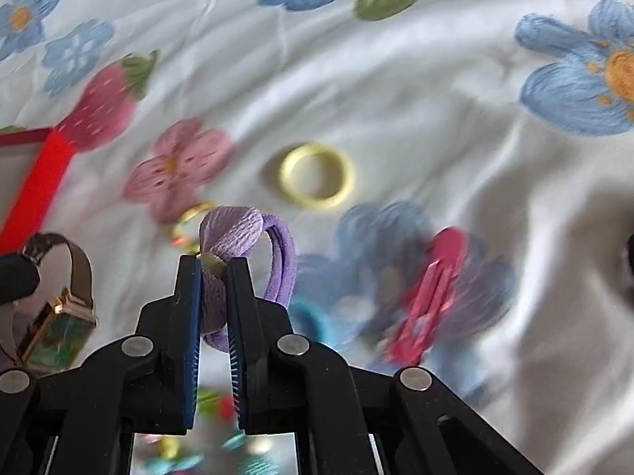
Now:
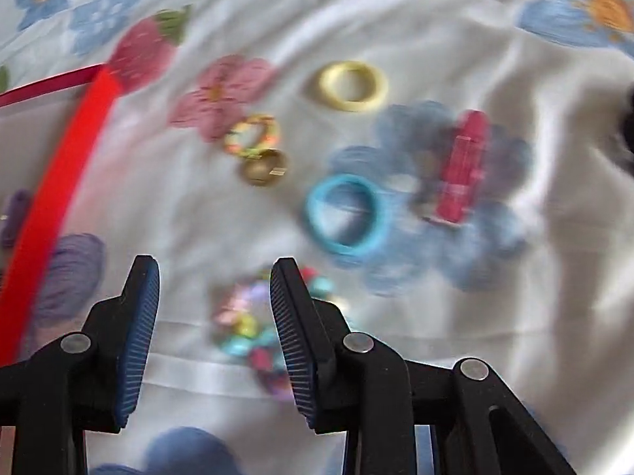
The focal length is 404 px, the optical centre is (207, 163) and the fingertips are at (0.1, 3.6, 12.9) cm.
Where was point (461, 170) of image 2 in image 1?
[428, 296]
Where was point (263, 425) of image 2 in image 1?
out of view
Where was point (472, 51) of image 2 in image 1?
[462, 137]
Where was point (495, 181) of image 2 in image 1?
[466, 314]
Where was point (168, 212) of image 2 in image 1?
[110, 305]
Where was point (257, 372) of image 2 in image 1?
out of view
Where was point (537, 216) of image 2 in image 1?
[507, 360]
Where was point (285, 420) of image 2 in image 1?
out of view
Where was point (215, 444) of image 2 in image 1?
out of view
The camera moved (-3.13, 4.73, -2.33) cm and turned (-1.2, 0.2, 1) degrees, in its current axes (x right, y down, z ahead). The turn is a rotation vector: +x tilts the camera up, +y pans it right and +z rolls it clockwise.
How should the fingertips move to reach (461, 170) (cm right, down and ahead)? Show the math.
In image 1: (428, 296)
Lens distortion: too large to triangulate
Depth ≈ 16.3 cm
Right of the camera ≈ 12.0 cm
Down from the camera ≈ 0.3 cm
Offset = (right, down, depth) - fingertips = (12.0, 0.3, 16.3) - (0.1, 3.6, 12.9) = (11.9, -3.3, 3.4) cm
If I closed now, would that point be between the fingertips? no
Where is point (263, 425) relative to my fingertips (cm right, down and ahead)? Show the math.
In image 1: out of view, so can't triangulate
Depth ≈ 13.3 cm
Right of the camera ≈ 2.2 cm
Down from the camera ≈ 10.3 cm
Offset = (right, down, depth) - fingertips = (2.2, 10.3, 13.3) - (0.1, 3.6, 12.9) = (2.1, 6.7, 0.4) cm
If I closed now, would that point be between the fingertips? no
